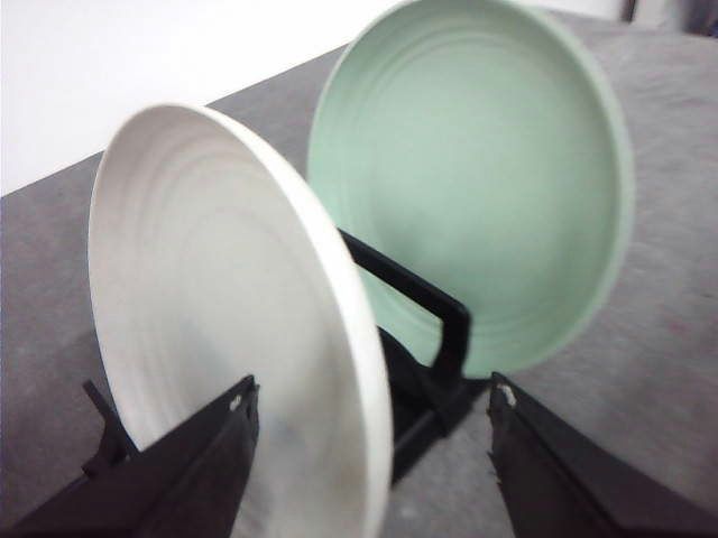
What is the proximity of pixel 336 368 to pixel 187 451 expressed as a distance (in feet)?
0.306

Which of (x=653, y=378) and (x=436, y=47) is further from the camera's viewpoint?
(x=653, y=378)

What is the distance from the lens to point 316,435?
0.195 m

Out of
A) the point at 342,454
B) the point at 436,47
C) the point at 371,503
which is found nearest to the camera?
the point at 371,503

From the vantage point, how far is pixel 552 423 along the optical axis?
101 mm

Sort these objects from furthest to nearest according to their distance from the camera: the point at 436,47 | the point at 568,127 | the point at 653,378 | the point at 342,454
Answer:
the point at 653,378 → the point at 436,47 → the point at 568,127 → the point at 342,454

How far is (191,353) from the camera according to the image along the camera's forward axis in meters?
0.256

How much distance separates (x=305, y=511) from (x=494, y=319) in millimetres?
141

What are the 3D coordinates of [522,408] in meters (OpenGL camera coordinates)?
(0.031, -0.029, -0.107)

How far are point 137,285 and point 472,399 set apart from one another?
0.640ft

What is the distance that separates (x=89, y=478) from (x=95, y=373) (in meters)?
0.086

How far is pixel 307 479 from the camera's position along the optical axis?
20.0 cm

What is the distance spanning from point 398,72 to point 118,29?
1.186 ft

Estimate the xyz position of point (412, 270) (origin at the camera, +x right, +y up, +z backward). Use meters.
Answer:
(0.024, -0.001, -0.321)

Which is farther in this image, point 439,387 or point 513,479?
point 439,387

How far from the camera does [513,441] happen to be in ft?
0.345

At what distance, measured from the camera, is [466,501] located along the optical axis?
261 millimetres

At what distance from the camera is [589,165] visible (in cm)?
22.8

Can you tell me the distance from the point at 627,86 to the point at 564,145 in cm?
40.6

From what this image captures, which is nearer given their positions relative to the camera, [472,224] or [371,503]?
[371,503]

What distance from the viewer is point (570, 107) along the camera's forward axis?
231 mm

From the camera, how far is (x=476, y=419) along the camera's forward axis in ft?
0.965

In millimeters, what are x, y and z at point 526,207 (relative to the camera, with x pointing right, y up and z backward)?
(79, 31, -264)
